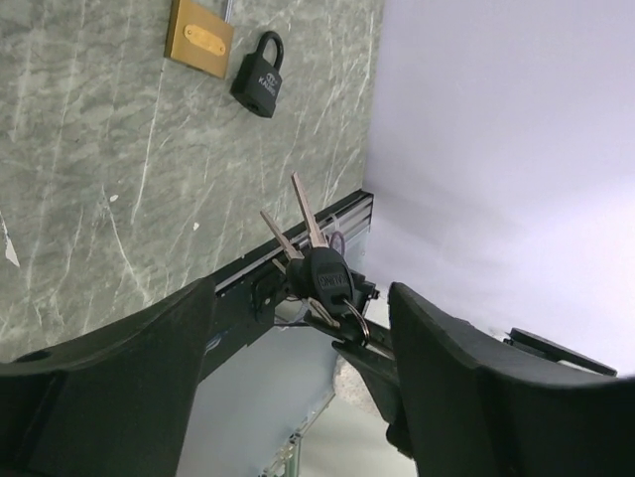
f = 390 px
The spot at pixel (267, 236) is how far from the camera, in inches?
22.3 inches.
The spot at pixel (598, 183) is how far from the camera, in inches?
24.2 inches.
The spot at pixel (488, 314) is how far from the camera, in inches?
31.8 inches.
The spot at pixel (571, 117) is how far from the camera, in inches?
23.7 inches.
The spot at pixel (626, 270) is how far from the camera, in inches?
25.3 inches.
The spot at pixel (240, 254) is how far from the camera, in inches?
20.8 inches.
